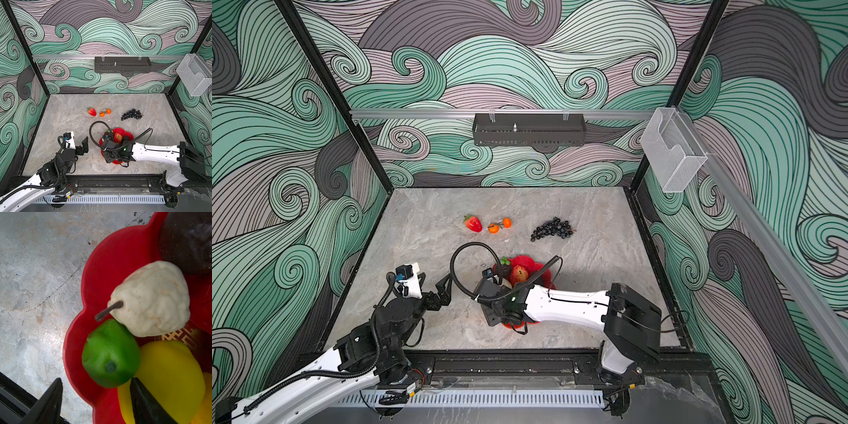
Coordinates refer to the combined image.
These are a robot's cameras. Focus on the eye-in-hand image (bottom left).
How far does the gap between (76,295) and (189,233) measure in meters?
0.12

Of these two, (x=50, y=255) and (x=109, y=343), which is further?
(x=50, y=255)

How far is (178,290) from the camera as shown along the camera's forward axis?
9.3cm

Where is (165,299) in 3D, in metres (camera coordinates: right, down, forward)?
(0.041, -0.012, 0.088)

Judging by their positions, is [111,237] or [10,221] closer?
[111,237]

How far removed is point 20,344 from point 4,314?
0.05 metres

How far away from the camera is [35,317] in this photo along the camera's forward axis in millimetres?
162

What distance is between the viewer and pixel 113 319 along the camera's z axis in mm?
100

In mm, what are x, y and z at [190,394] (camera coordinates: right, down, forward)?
(64, 55, 97)

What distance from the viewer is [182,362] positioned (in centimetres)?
10.3

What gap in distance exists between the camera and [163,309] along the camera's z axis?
0.09 metres

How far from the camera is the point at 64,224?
0.16m

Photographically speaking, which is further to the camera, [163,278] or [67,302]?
[67,302]

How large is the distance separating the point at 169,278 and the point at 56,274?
138 mm

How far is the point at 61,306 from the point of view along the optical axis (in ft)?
0.53

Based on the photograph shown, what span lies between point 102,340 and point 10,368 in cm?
17.1

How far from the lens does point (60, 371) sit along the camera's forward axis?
0.535 ft
